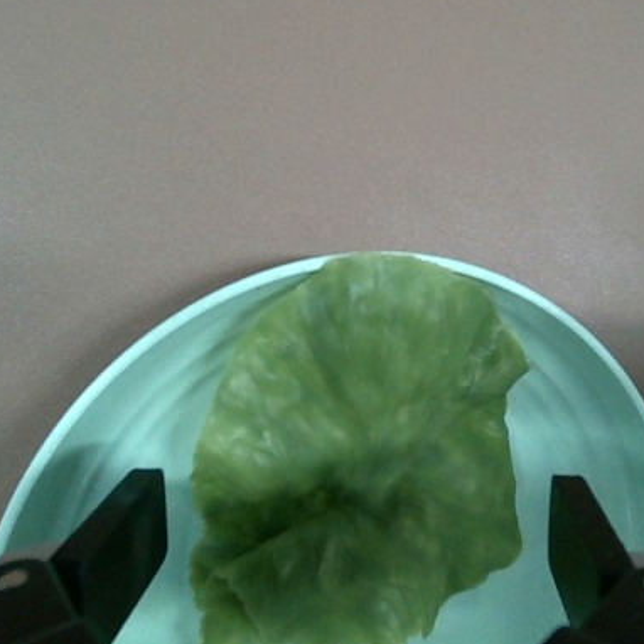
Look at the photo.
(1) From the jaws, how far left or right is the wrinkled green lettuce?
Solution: 2 millimetres left.
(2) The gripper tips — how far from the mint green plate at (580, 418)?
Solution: 83 millimetres.
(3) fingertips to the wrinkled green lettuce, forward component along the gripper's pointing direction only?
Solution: 17 millimetres.
